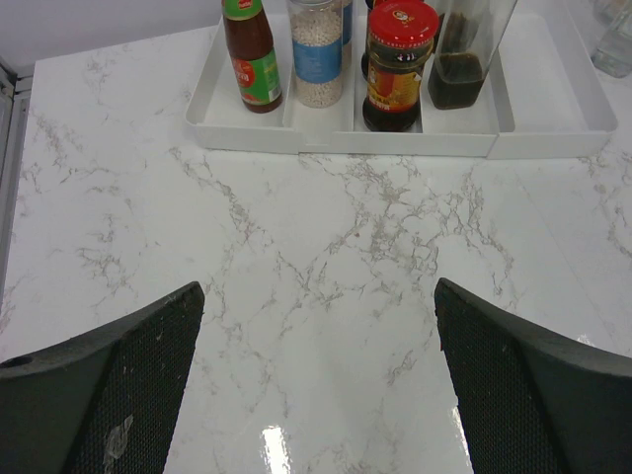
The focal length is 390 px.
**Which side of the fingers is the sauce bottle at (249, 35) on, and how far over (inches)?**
Roughly 2.9 in to the left.

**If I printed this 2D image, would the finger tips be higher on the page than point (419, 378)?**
Yep.

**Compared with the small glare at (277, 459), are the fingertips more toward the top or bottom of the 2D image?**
The fingertips are nearer the top of the 2D image than the small glare at (277, 459).

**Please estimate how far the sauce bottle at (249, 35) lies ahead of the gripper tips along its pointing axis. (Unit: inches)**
Estimated 13.5 in.

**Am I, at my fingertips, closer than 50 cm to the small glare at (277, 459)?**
Yep

